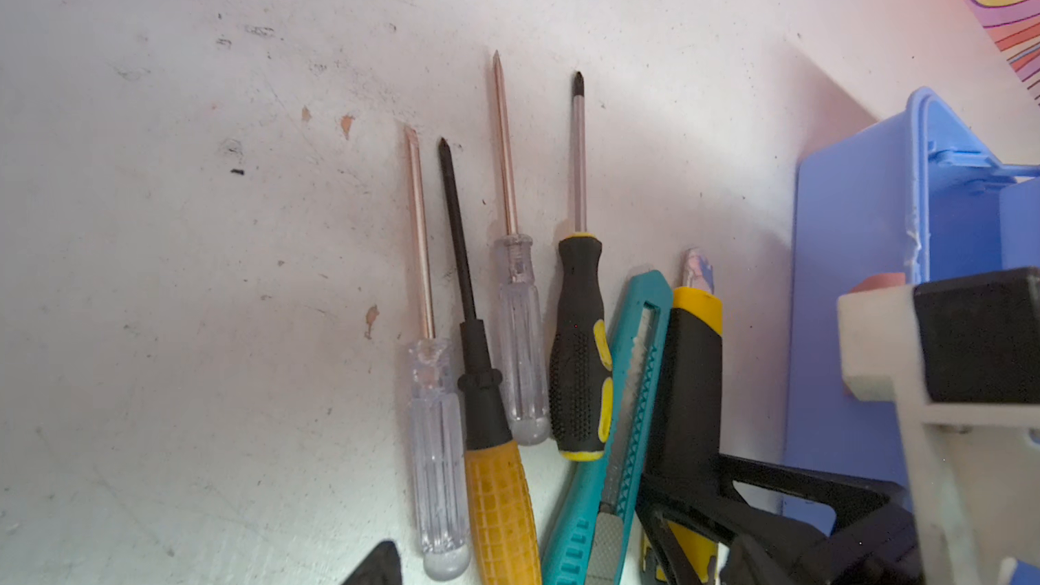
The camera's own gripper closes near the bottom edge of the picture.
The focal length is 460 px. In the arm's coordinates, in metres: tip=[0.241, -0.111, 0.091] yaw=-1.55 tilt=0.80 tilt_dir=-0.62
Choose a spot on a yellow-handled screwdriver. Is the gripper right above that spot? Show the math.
Yellow-handled screwdriver: at (507, 559)
Going straight down, the gripper lands at: (442, 499)
Error right in the picture ≈ 0.020 m
Error up in the picture ≈ -0.019 m
Picture right, in the arm's axes = (cos(yaw), sin(yaw)) = (cos(-1.55), sin(-1.55)) = (0.021, -1.000)
Picture up, in the arm's axes = (-sin(yaw), cos(yaw)) = (1.000, 0.021)
Move = error right × picture right + error up × picture up = 0.020 × (0.021, -1.000) + (-0.019) × (1.000, 0.021) = (-0.019, -0.020) m
New position = tip + move = (0.241, -0.111) + (-0.019, -0.020) = (0.222, -0.131) m
Distance to move = √((-0.019)² + (-0.020)²) = 0.028 m
Lined up (within 0.02 m)? 0.028 ≥ 0.02, so no
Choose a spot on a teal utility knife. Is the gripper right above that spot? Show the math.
Teal utility knife: at (589, 539)
Going straight down, the gripper lands at: (442, 499)
Error right in the picture ≈ 0.060 m
Error up in the picture ≈ -0.021 m
Picture right, in the arm's axes = (cos(yaw), sin(yaw)) = (cos(-1.55), sin(-1.55)) = (0.021, -1.000)
Picture up, in the arm's axes = (-sin(yaw), cos(yaw)) = (1.000, 0.021)
Move = error right × picture right + error up × picture up = 0.060 × (0.021, -1.000) + (-0.021) × (1.000, 0.021) = (-0.020, -0.060) m
New position = tip + move = (0.241, -0.111) + (-0.020, -0.060) = (0.221, -0.171) m
Distance to move = √((-0.020)² + (-0.060)²) = 0.063 m
Lined up (within 0.02 m)? 0.063 ≥ 0.02, so no
